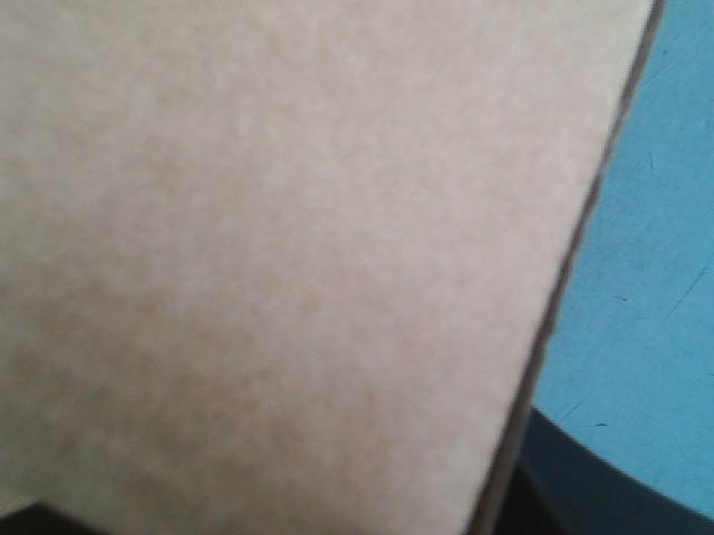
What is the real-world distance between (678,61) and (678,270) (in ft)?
0.320

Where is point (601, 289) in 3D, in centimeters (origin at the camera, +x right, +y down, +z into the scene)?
(10.9, 2.1, 24.7)

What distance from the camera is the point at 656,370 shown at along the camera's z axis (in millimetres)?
242

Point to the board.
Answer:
[280, 246]

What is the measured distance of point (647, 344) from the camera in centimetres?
24.3

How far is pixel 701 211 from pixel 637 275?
0.137 ft

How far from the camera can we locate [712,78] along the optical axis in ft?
0.846

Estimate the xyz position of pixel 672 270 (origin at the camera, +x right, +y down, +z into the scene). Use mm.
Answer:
(141, 13, 247)

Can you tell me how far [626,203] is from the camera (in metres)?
0.251

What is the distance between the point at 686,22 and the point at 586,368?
16.9 cm

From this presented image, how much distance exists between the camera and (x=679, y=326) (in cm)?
24.4

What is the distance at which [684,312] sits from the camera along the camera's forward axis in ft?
0.803

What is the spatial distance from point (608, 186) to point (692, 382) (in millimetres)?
92

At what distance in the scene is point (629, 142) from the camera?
255mm

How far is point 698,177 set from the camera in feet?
0.827
